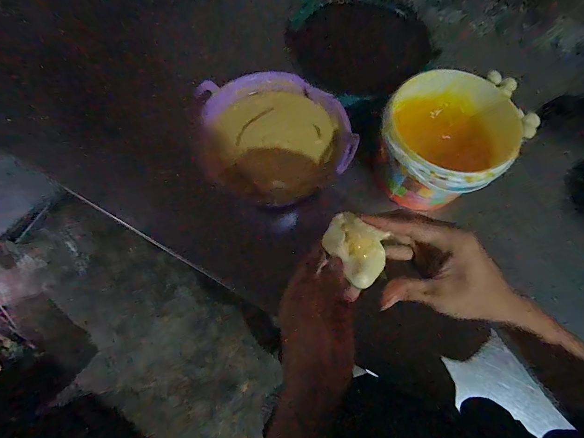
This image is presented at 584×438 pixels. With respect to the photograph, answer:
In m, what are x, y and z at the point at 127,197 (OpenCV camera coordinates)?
(-0.250, -0.032, 0.446)

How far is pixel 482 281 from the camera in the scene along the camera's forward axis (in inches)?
10.08

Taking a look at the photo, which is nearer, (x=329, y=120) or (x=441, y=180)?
(x=441, y=180)

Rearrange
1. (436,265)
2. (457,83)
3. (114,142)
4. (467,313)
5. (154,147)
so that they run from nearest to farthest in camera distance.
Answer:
(467,313)
(436,265)
(114,142)
(154,147)
(457,83)

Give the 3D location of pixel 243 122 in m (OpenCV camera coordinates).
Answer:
(-0.098, -0.196, 0.594)

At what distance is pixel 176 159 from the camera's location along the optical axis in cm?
51.9

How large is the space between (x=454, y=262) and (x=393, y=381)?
27.4cm

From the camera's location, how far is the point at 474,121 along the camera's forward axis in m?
0.537

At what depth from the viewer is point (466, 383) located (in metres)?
0.493

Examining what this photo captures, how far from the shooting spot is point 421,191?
0.562 meters

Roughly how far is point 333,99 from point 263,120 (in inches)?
5.75

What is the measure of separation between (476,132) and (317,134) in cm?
29.2

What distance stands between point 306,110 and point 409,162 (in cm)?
23.9

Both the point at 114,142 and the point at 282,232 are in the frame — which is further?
the point at 282,232

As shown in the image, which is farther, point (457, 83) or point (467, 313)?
point (457, 83)

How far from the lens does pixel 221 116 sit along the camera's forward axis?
576mm

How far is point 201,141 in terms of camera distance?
21.74 inches

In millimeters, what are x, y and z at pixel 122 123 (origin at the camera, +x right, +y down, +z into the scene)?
(-262, -147, 456)

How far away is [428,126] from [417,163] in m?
0.177

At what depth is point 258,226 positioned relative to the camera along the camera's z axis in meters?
0.568

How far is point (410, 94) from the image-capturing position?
2.008 ft

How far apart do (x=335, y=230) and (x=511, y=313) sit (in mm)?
173

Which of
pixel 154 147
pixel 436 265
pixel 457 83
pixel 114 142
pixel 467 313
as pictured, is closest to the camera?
pixel 467 313
